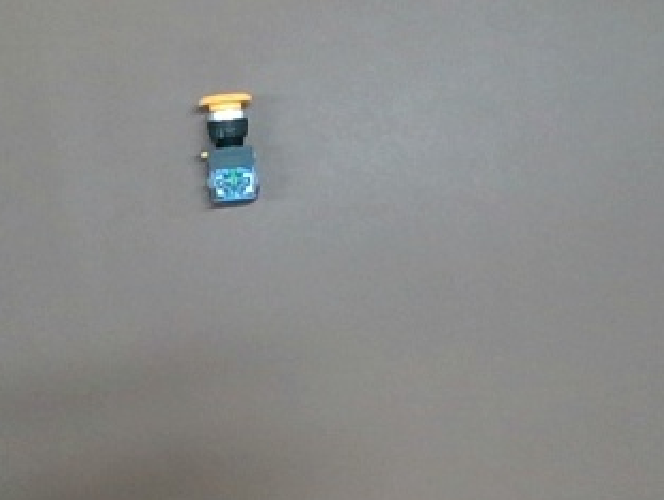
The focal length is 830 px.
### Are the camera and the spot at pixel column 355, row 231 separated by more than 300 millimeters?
yes

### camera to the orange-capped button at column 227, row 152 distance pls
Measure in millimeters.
Approximately 596 millimeters.

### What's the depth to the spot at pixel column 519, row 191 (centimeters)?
It's about 64.4 centimeters away.

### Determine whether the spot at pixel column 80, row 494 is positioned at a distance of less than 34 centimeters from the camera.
no

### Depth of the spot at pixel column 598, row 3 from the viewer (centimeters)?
I'd estimate 64.5 centimeters.

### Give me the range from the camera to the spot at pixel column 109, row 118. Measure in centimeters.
Looks like 61.4 centimeters.

